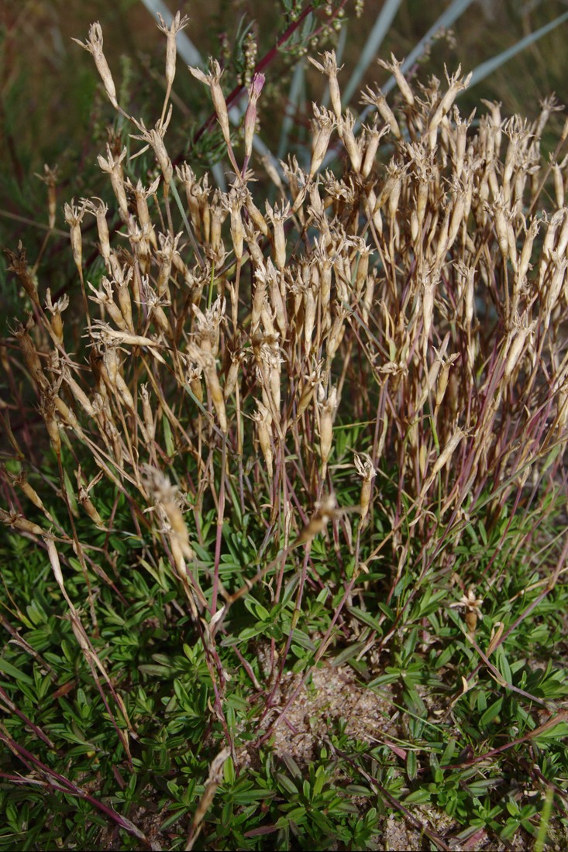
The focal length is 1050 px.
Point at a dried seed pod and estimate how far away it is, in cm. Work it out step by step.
Location: (100, 60)
Edge pixels: (91, 25), (116, 108)
Apparent size = √((116 − 91)² + (108 − 25)²) = 87 px
Actual size ≈ 1.7 cm
Distance from the camera = focal length × actual size ÷ apparent size = 1050 × 1.7 ÷ 87 = 20.5 cm
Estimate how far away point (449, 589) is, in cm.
24.4
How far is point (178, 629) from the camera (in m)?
0.250
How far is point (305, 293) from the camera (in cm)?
20.1
